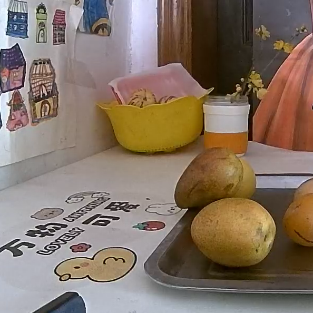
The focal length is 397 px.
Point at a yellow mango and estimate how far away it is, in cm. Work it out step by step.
Pixel: (233, 232)
Endpoints: (190, 232), (276, 232)
Apparent span = 276 − 190 = 86 px
Real span ≈ 6.4 cm
Depth = focal length × real span ÷ apparent span = 397 × 6.4 ÷ 86 = 29.5 cm
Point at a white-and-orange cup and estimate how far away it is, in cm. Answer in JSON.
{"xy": [227, 128], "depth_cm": 67.1}
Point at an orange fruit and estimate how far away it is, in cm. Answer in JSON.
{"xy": [308, 227], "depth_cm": 31.0}
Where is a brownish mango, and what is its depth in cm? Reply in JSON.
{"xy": [209, 178], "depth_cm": 36.7}
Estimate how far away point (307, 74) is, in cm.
94.2
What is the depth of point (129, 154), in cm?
72.2
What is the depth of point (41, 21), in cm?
52.9
